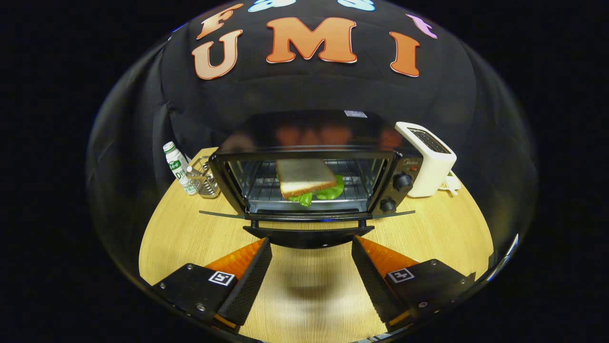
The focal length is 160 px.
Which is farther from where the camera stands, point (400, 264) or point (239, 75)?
point (239, 75)

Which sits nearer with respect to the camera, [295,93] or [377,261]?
[377,261]

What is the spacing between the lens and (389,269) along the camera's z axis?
0.077 m

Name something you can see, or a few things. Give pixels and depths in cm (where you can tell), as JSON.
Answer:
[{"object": "white pop-up toaster", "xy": [428, 159], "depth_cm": 26.7}, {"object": "wire holder", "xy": [204, 180]}, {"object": "black door handle", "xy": [307, 236]}, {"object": "black toaster oven", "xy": [402, 164], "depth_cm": 20.0}]

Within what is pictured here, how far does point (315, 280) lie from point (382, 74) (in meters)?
0.754

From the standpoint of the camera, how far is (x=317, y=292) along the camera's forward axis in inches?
7.76

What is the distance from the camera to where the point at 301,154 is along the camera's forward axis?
193mm

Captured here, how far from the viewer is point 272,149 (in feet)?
0.640

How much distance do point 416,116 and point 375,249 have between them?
738 millimetres

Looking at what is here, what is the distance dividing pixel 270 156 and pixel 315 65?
1.627ft

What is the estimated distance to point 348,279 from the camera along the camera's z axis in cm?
21.4

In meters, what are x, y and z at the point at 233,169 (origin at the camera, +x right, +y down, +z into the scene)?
(-0.122, -0.016, 0.230)

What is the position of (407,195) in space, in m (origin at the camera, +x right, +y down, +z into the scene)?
(0.277, 0.057, 0.374)

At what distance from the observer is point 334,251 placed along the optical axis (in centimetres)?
26.5

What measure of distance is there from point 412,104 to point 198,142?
1.112 m

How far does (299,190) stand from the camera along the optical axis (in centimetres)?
24.9

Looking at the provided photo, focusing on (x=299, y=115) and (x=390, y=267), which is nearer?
(x=390, y=267)

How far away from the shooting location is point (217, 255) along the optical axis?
9.47 inches
